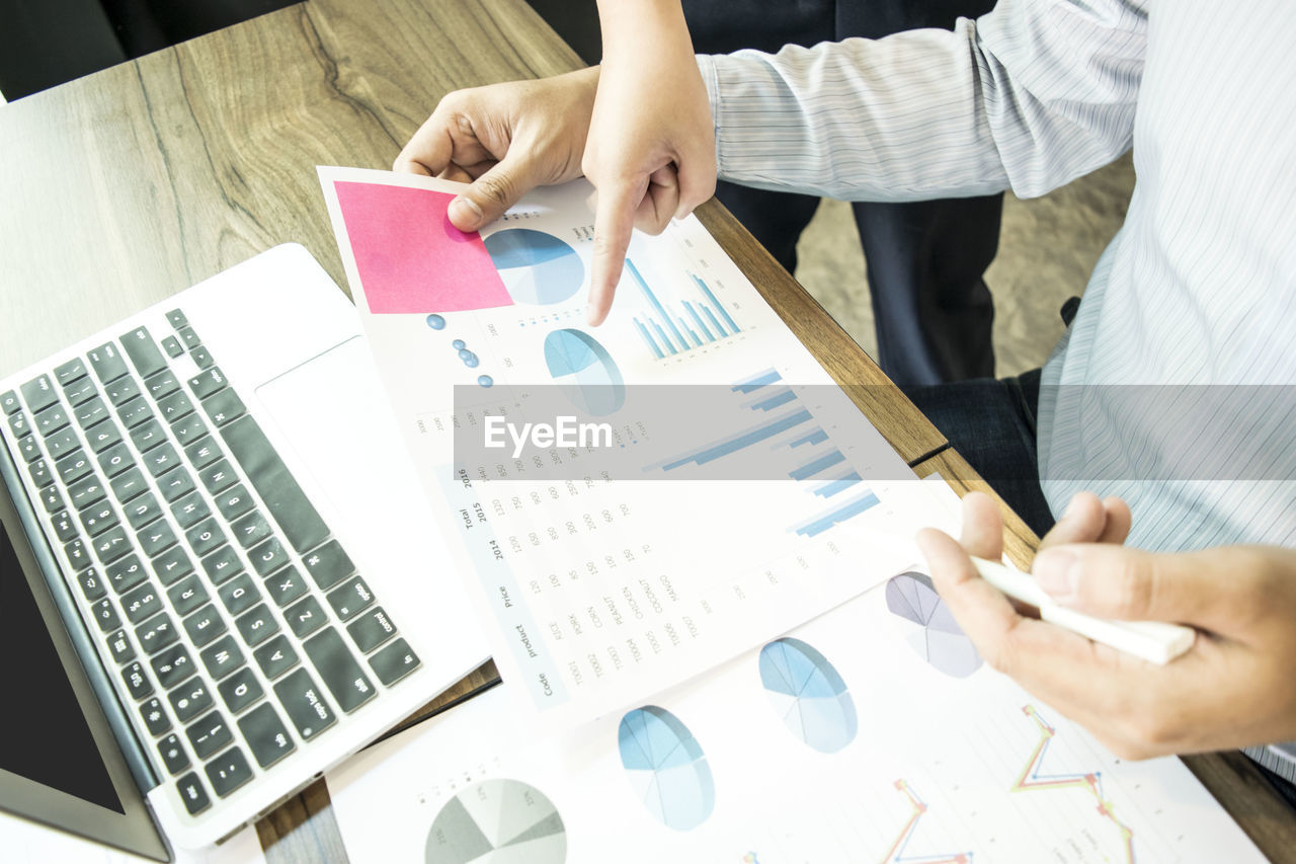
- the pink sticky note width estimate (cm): 7.4
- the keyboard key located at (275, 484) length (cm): 8.4
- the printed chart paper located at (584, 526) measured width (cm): 19.2
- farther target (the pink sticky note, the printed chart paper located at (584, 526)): pink sticky note
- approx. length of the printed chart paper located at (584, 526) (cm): 30.8
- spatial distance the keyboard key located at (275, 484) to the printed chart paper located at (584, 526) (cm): 14.8
